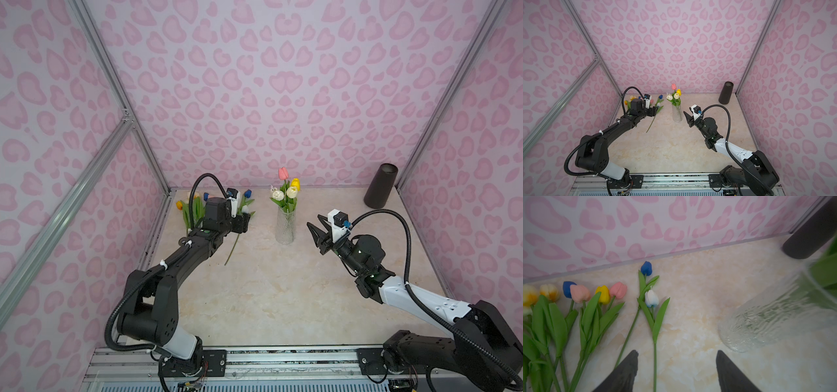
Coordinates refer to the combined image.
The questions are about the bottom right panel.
Query: Robot, how far are your fingertips from the blue tulip at pixel (646, 268)?
A) 10.7 in B) 5.8 in C) 3.2 in
Result: A
Query: How much space is there between your fingertips and the white-blue tulip at pixel (652, 298)?
A) 2.1 in B) 7.5 in C) 14.3 in D) 4.0 in
Result: B
